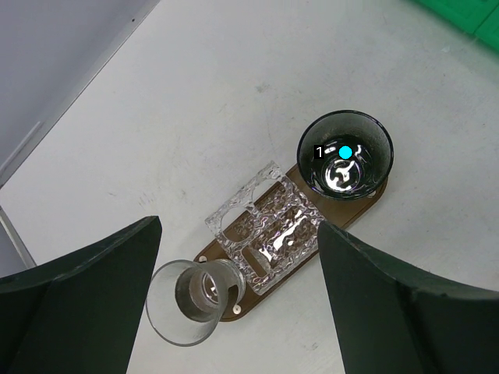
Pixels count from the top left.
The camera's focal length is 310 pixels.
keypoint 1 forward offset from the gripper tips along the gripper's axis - 0.159 metres
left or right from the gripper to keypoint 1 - Right
